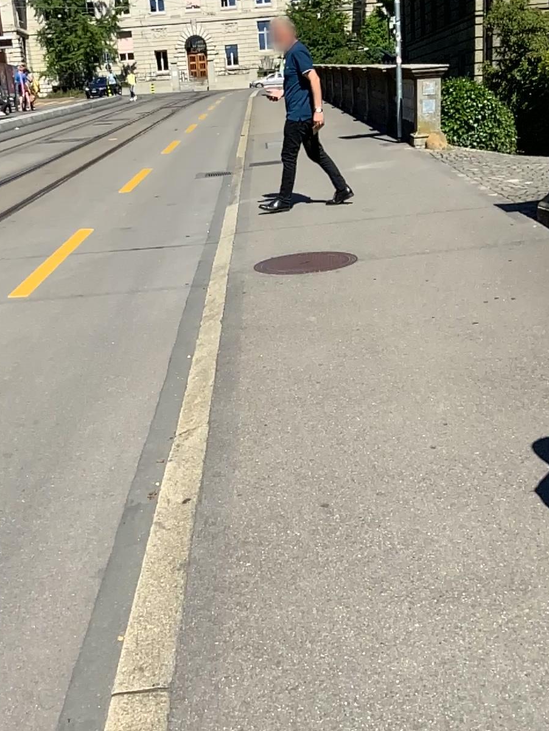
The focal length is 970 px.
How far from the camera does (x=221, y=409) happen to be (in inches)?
159

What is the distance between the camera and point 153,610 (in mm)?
2635

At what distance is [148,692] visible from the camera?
90.5 inches

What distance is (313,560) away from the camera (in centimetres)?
280

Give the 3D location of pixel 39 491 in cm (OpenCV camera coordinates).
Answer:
(-90, 49, 369)

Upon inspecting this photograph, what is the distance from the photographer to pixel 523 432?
3603mm

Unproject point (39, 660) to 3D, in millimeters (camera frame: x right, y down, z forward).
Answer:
(-631, 794, 2584)

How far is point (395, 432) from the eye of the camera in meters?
3.67

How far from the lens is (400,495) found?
10.3ft

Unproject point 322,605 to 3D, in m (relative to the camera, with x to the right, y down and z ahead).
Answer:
(0.13, 0.63, 2.56)

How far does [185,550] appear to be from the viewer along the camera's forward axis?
116 inches

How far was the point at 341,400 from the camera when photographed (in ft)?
13.2
